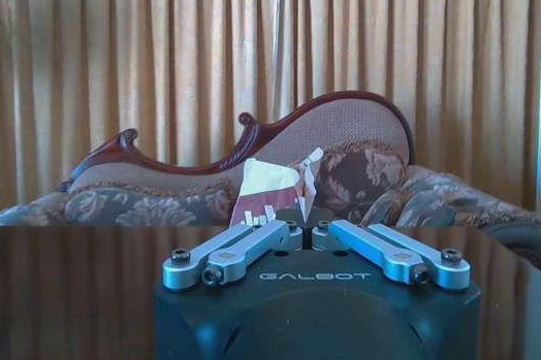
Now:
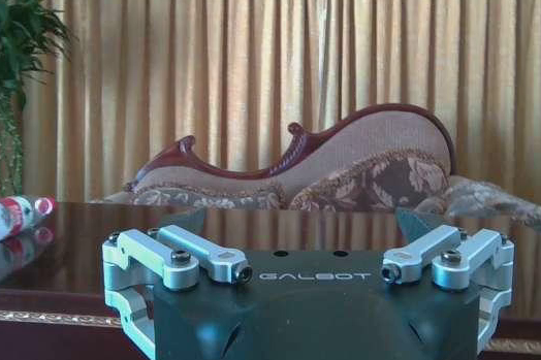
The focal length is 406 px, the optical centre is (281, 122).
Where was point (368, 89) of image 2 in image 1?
[325, 75]
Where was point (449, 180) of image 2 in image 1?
[408, 170]
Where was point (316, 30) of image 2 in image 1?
[269, 12]
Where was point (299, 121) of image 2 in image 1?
[253, 110]
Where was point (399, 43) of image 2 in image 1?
[356, 27]
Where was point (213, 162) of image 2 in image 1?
[161, 156]
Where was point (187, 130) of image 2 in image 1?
[132, 122]
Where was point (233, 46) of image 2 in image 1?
[180, 30]
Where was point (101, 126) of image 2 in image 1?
[34, 118]
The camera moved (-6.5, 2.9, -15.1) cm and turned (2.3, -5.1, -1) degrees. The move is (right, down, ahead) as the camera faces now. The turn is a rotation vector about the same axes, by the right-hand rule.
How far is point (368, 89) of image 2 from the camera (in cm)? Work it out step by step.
In image 1: (325, 75)
Lens distortion: small
Corrected for the turn = (325, 75) rotated by (-2.3, 5.1, 1) degrees = (362, 92)
Shift in x = 362 - 368 = -6 px, too small to triangulate
Estimated depth ≈ 265.2 cm
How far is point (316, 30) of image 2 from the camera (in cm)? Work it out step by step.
In image 1: (269, 12)
Lens distortion: small
Corrected for the turn = (269, 12) rotated by (-2.3, 5.1, 1) degrees = (307, 29)
Shift in x = 307 - 316 = -9 px, too small to triangulate
Estimated depth ≈ 261.5 cm
